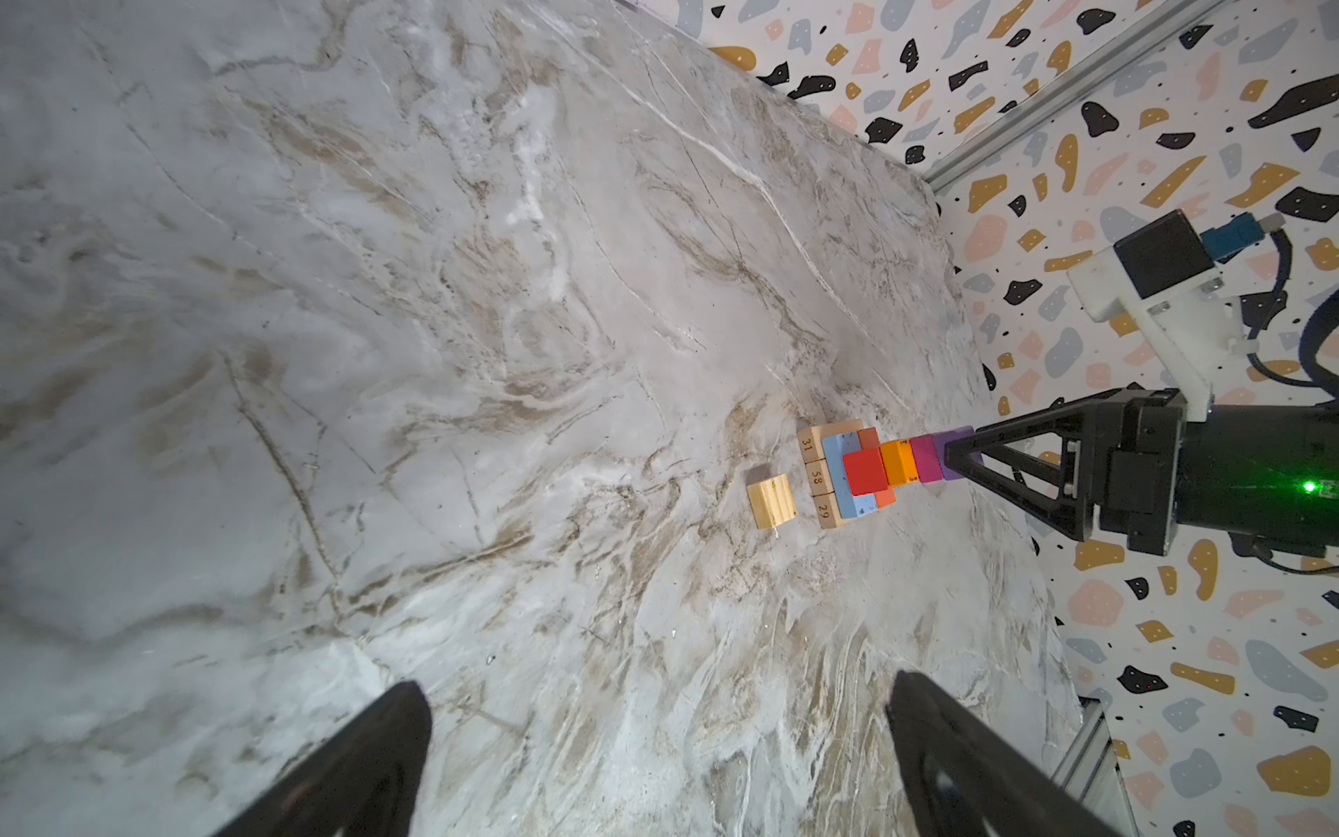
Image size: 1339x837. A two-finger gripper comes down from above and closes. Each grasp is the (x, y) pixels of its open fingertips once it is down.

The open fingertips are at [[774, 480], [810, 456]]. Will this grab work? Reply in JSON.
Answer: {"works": false, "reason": "finger_hits_object"}

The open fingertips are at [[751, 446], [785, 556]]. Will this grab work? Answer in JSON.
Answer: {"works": true}

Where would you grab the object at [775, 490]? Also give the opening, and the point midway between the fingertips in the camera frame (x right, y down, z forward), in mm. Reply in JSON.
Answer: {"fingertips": [[747, 454], [785, 549]], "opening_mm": 69, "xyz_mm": [72, 43, 339]}

